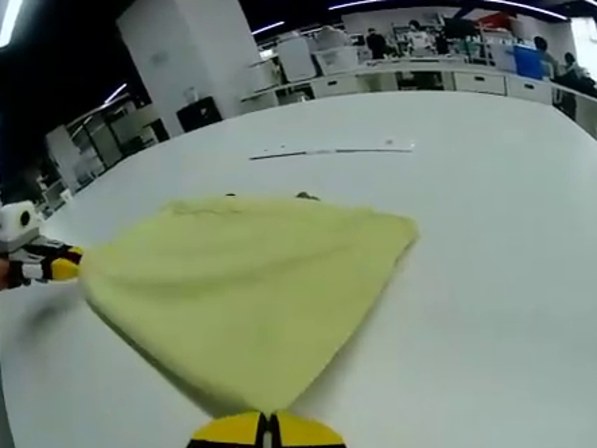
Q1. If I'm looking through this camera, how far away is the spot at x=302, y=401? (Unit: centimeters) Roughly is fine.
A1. 12 cm

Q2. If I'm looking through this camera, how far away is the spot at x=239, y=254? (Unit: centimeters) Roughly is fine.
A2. 23 cm

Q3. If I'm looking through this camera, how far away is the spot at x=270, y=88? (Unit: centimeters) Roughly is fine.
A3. 244 cm

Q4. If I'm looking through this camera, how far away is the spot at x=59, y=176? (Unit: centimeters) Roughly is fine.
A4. 417 cm

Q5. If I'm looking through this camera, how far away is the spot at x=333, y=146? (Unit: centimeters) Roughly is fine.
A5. 47 cm

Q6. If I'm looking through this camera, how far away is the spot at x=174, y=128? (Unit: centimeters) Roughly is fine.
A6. 297 cm

